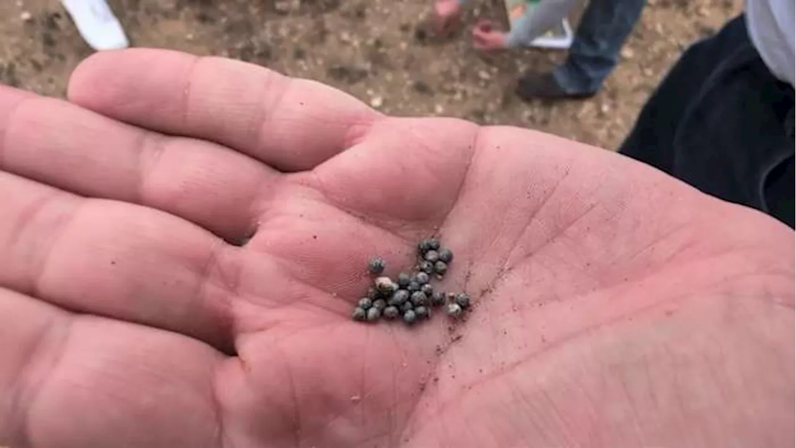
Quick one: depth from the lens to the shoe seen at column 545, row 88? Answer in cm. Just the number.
481.7
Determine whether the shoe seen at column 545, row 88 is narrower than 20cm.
Yes.
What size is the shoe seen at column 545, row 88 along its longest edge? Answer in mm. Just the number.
260
